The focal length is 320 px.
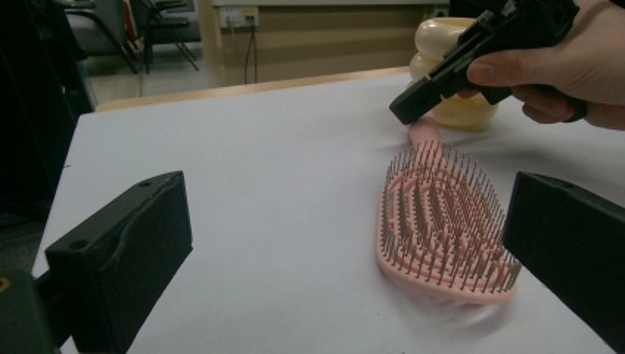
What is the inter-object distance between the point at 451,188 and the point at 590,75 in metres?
0.12

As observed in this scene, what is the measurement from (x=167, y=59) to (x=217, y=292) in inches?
149.22

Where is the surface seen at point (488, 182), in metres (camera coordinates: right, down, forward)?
(0.145, 0.004, 0.262)

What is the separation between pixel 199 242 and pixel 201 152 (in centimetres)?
11.8

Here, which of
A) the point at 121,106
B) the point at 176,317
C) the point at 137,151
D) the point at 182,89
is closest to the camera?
the point at 176,317

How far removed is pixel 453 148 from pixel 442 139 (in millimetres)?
19

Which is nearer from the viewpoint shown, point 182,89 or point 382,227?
point 382,227

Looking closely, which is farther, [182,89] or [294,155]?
[182,89]

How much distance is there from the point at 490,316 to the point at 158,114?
0.36m

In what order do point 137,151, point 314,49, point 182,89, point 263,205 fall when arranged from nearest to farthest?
point 263,205
point 137,151
point 314,49
point 182,89

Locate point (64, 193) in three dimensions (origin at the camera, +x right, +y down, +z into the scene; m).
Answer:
(-0.185, 0.013, 0.236)

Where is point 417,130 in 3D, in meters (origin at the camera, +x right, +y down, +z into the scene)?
(0.097, -0.043, 0.294)

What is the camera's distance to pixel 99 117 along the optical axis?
0.35 metres

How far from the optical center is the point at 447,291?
0.16 m

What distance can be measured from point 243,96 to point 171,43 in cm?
350.0

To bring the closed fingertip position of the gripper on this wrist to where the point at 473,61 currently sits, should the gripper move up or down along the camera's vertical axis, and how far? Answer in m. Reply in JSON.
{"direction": "up", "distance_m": 0.090}

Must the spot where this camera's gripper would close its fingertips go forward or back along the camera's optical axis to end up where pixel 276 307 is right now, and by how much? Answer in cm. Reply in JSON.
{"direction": "forward", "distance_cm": 4.9}

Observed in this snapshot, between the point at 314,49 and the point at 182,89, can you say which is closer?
the point at 314,49

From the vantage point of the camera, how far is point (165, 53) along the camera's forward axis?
3518 millimetres

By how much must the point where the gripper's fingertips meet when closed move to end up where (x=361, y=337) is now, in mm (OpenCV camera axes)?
(13, 72, 37)

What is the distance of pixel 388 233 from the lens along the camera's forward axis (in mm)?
188

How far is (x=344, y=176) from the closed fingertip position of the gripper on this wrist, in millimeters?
154

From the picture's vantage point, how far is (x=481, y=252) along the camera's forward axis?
178mm

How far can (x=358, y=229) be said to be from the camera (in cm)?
21.1

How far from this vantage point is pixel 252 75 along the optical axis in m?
1.58

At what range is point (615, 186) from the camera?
261 millimetres

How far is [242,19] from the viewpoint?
144.4 centimetres
